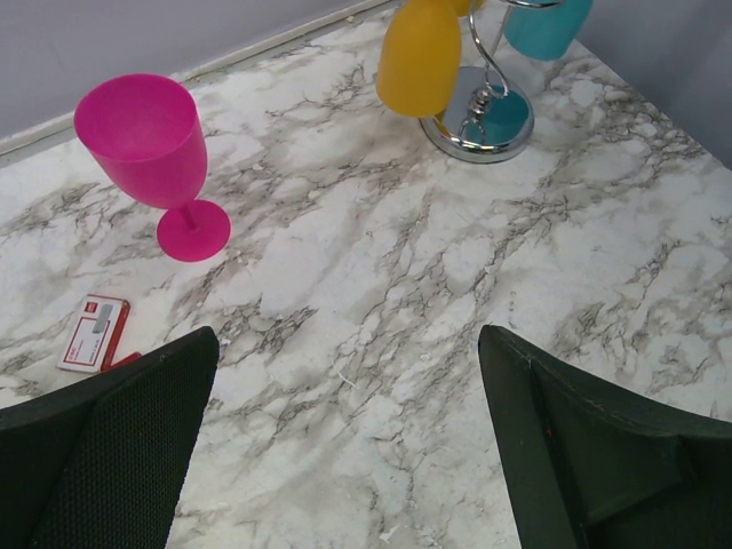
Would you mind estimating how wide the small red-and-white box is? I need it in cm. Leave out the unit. 4.2
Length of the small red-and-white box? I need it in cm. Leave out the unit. 7.0
